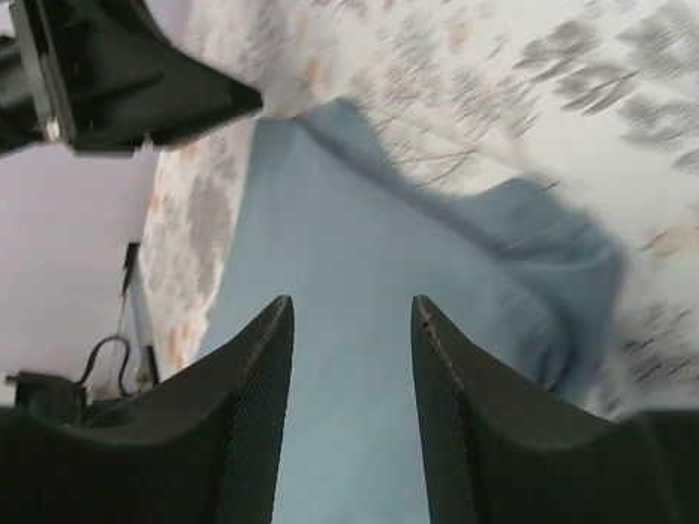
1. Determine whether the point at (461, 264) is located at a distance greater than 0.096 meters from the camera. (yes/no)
Yes.
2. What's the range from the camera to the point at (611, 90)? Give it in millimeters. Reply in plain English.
The z-distance from the camera to the point at (611, 90) is 166 millimeters.
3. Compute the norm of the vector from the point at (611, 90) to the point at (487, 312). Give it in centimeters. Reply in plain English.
The point at (611, 90) and the point at (487, 312) are 7.8 centimeters apart.
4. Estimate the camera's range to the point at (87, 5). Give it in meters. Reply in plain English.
The camera sees the point at (87, 5) at a depth of 0.292 meters.
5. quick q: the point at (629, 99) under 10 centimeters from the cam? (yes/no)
No.
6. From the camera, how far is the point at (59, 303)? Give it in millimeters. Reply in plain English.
The point at (59, 303) appears at a camera distance of 864 millimeters.
